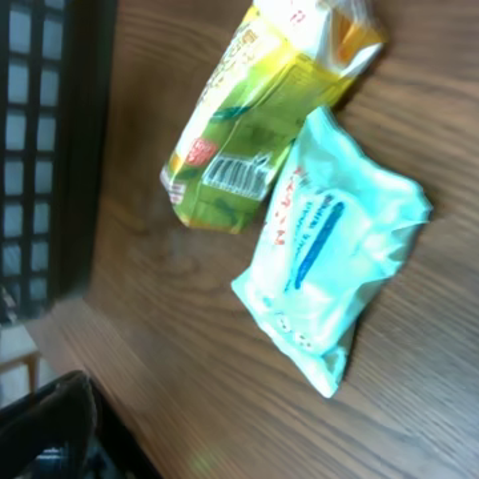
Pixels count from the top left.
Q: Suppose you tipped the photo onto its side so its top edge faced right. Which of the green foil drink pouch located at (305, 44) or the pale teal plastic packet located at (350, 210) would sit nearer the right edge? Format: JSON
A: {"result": "the green foil drink pouch"}
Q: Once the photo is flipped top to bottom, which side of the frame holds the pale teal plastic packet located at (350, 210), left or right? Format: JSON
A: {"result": "right"}
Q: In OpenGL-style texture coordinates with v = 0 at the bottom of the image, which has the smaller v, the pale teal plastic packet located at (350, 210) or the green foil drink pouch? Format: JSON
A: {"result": "the pale teal plastic packet"}
